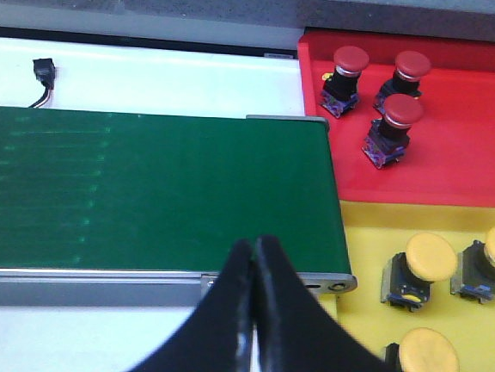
Tell me the along-axis distance from the gripper's tips to the yellow tray at pixel (367, 244). Use inches.
Approx. 9.7 in
sideways move needed to align with the red tray at pixel (479, 157), in inches?
9.7 in right
How far ahead of the fingertips is the red tray at pixel (479, 157), measured along the gripper's pointing direction, in inches?
Approx. 13.7 in
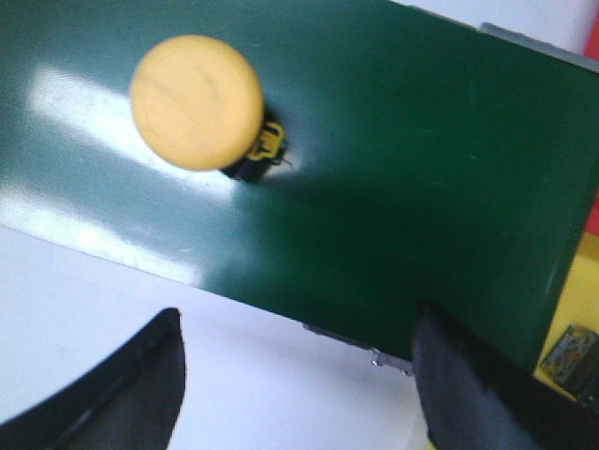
Tell me the along-axis distance from the gripper's tips to the yellow tray at pixel (579, 292). Use inches.
Approx. 6.0 in
sideways move needed to align with the yellow button at pixel (195, 102), in inches?
1.3 in left
How far ahead of the fingertips is the yellow button at pixel (195, 102), measured along the gripper's pointing direction, in inches?
Approx. 1.8 in
